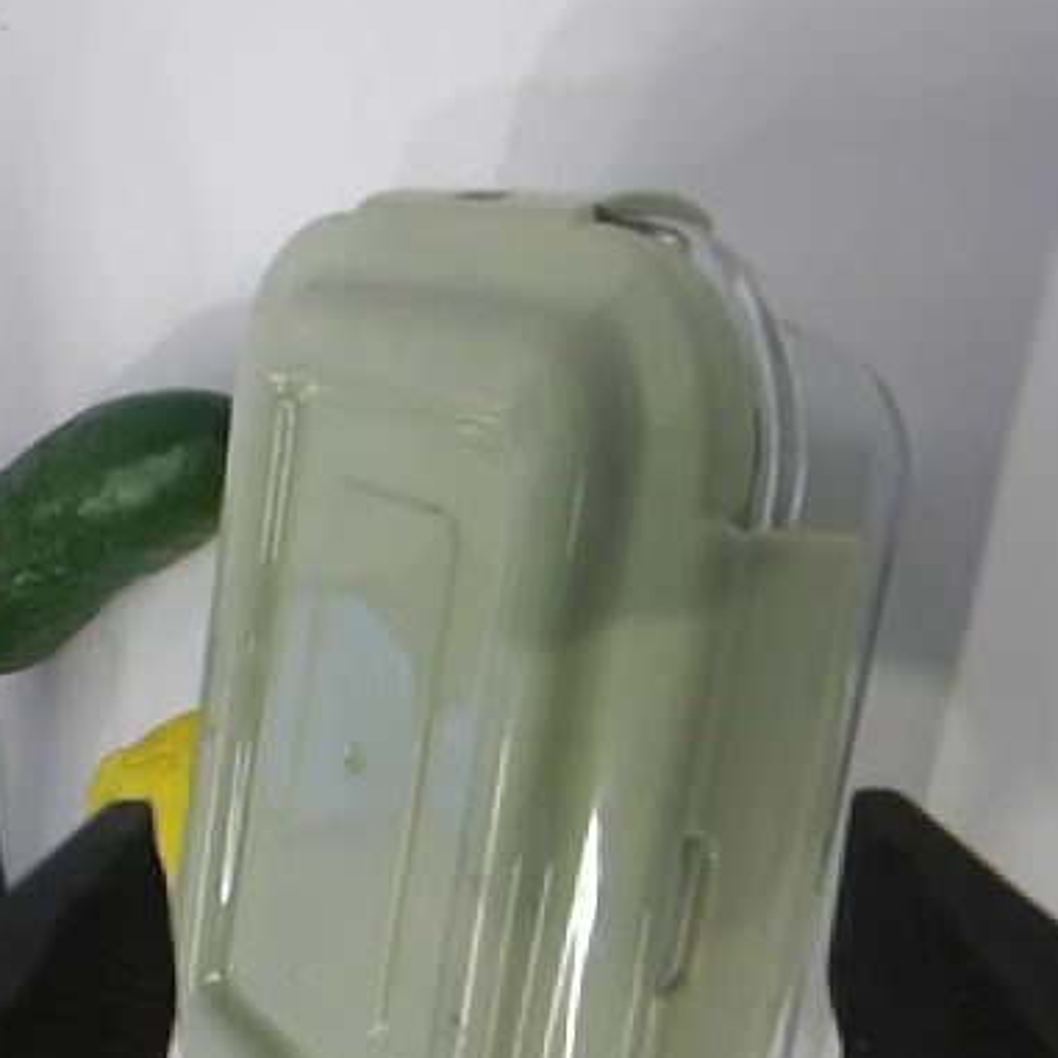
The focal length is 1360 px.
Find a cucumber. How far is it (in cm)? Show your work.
Position in the image: (115, 492)
Endpoints: (25, 453), (123, 588)
Size in the image = sqrt((123 - 25)^2 + (588 - 453)^2) = 167 px
Real size: about 3.8 cm
Distance = focal length * real size / size in the image = 1360 * 3.8 / 167 = 30.9 cm
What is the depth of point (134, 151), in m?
0.363
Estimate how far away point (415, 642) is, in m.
0.164
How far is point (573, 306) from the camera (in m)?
0.144
